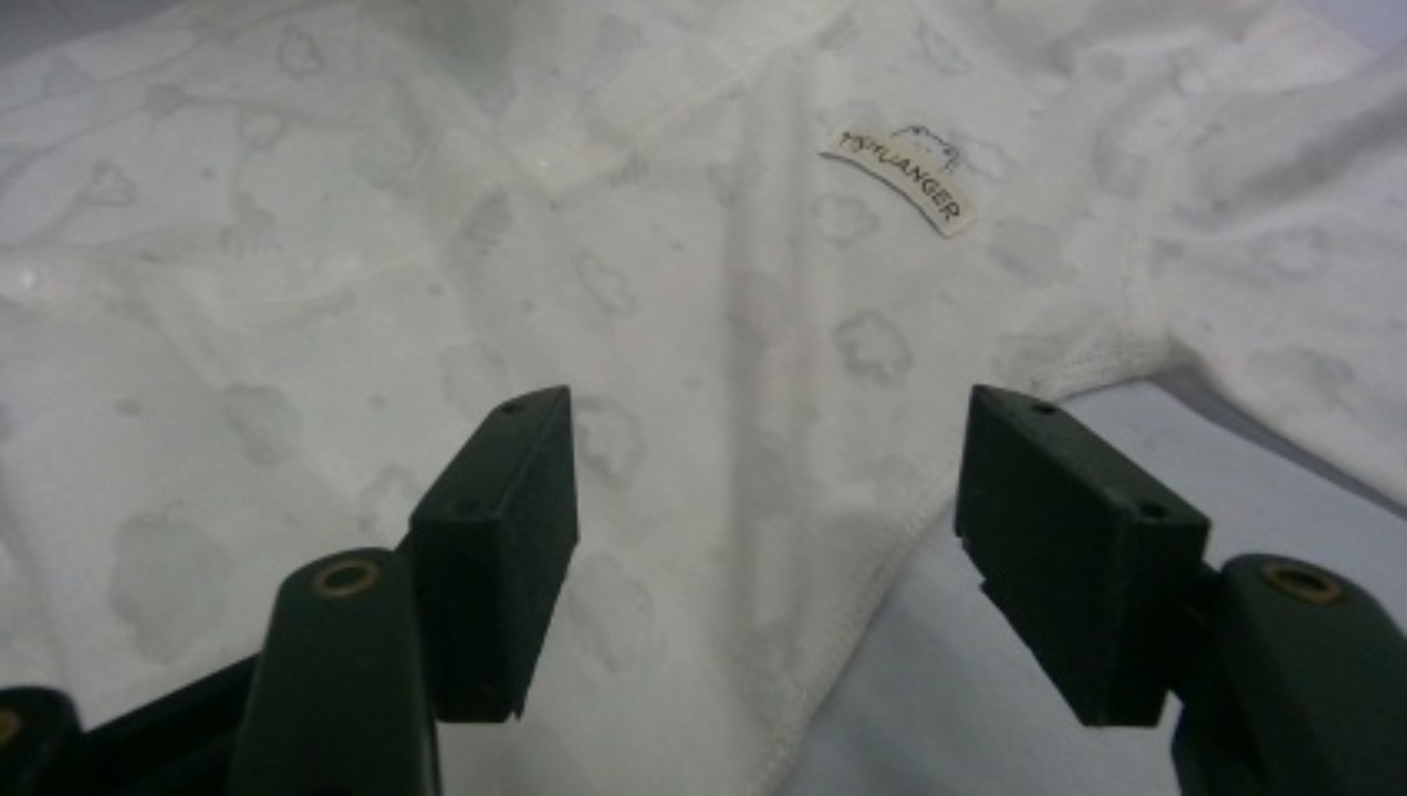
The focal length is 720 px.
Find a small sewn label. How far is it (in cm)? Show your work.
Location: (900, 177)
Edge pixels: (853, 127), (971, 206)
Size in the image = √((971 - 853)² + (206 - 127)²) = 142 px
Real size ≈ 3.6 cm
Depth = focal length · real size / size in the image = 720 · 3.6 / 142 = 18.3 cm
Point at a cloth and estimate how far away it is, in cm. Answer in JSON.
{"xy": [665, 213], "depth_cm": 17.1}
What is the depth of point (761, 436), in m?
0.141
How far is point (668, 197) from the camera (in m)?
0.173
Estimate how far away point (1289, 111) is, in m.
0.174
